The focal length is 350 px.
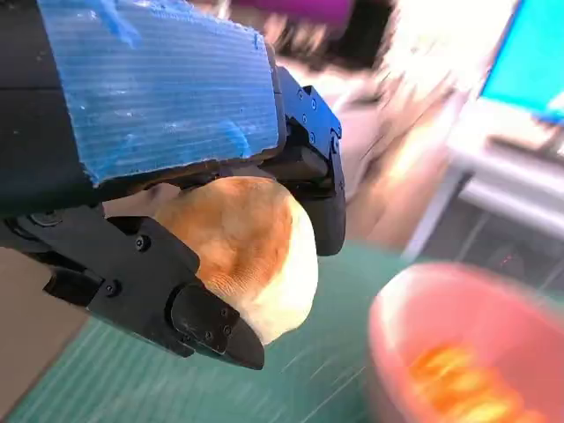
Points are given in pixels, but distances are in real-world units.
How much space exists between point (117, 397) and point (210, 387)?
6.4 cm

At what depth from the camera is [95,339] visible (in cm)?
27.1

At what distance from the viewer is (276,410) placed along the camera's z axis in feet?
0.848

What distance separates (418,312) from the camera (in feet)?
1.011

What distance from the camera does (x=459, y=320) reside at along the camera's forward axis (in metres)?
0.313

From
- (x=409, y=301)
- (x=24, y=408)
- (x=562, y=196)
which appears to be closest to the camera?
(x=24, y=408)

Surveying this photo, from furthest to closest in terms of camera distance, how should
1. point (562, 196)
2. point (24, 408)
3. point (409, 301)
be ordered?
point (562, 196), point (409, 301), point (24, 408)

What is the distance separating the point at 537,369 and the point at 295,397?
0.198 m

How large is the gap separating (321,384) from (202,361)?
0.100 m

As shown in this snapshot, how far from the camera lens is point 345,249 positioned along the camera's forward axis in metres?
0.469

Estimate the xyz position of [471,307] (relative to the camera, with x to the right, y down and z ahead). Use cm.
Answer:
(17.2, 8.4, 31.0)

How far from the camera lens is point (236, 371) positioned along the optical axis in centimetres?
27.7

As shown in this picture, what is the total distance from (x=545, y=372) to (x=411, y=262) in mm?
218

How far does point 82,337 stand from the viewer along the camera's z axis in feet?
0.886

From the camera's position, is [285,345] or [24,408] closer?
[24,408]

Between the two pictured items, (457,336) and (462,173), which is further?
(462,173)

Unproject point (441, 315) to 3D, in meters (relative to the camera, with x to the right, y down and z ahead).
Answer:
(0.146, 0.092, 0.313)

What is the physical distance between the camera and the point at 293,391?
274 millimetres

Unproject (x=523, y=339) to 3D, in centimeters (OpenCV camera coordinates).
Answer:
(20.5, 10.7, 29.0)

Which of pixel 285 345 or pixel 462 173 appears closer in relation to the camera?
pixel 285 345

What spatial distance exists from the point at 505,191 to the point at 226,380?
38.72 inches

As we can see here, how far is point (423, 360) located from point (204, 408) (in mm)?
176

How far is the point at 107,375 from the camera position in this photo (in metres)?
0.250
